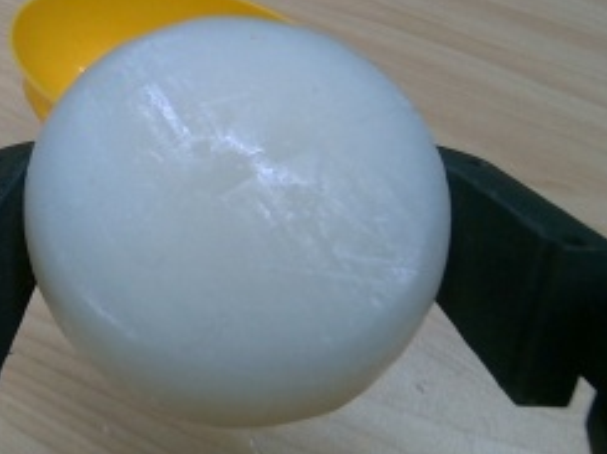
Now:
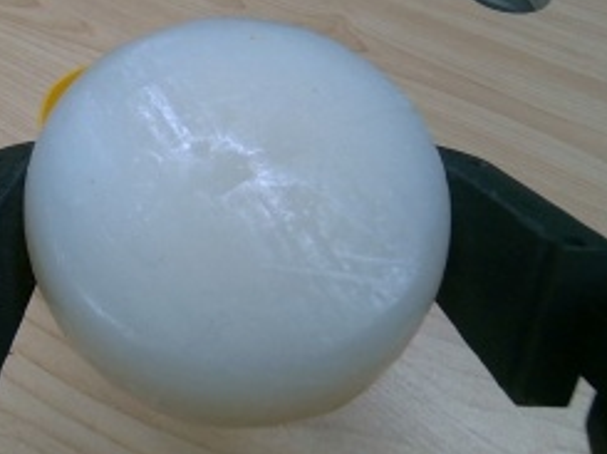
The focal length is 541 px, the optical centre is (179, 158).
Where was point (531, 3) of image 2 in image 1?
out of view
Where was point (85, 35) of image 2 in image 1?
out of view
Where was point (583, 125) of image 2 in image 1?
[520, 54]
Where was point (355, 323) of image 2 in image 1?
moved
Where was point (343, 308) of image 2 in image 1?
moved
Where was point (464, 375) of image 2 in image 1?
hidden
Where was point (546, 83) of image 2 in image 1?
[487, 19]
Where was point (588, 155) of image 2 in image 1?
[525, 78]
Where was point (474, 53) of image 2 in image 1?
out of view
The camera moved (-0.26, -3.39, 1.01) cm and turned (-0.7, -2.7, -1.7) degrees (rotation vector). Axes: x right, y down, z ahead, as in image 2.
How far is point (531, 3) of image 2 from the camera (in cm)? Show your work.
In image 1: out of view, so can't triangulate
Depth ≈ 30.1 cm
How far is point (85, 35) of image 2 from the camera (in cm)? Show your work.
In image 1: out of view, so can't triangulate
Depth ≈ 27.9 cm
